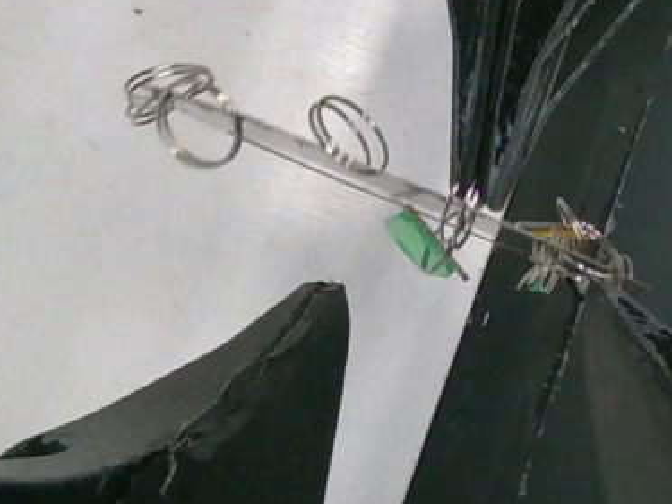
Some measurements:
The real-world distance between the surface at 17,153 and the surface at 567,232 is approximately 31.2 cm.
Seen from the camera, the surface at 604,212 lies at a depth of 45.0 cm.
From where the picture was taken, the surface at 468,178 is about 18.0 cm away.
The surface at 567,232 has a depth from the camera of 44.9 cm.
